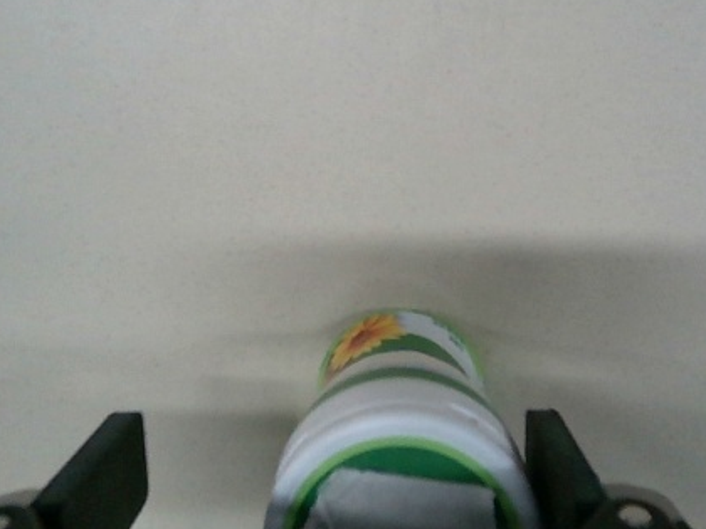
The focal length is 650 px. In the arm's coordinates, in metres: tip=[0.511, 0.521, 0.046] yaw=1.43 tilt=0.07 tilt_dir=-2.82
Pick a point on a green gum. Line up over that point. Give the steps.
Green gum: pixel (402, 462)
Spot straight below the gripper: (338, 416)
Gap right in the picture ≈ 0.015 m
Gap up in the picture ≈ 0.005 m (as if seen from straight overhead; perspective puts the point's pixel below the landing spot)
Picture right, in the arm's axes = (cos(yaw), sin(yaw)) = (cos(1.43), sin(1.43)) = (0.140, 0.990)
Picture up, in the arm's axes = (-sin(yaw), cos(yaw)) = (-0.990, 0.140)
Move = gap right × picture right + gap up × picture up = 0.015 × (0.140, 0.990) + 0.005 × (-0.990, 0.140) = (-0.003, 0.016) m
Goal = tip + move = (0.511, 0.521) + (-0.003, 0.016) = (0.508, 0.537) m
Distance to move = √((-0.003)² + 0.016²) = 0.016 m
Already lined up (within 0.02 m)? 0.016 < 0.02, so yes
